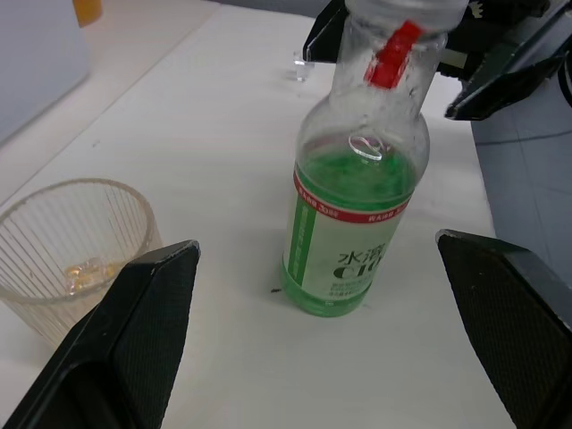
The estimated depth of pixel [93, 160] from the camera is 32.5 cm.
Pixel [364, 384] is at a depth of 20.3 cm.
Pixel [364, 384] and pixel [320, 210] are 11.1 cm apart.
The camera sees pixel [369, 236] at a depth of 17.1 cm.
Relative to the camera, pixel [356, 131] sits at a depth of 14.8 cm.
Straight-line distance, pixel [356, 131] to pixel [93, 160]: 27.2 cm.
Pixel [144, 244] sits 16.0 cm from the camera.
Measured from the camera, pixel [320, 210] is 16.5 cm away.
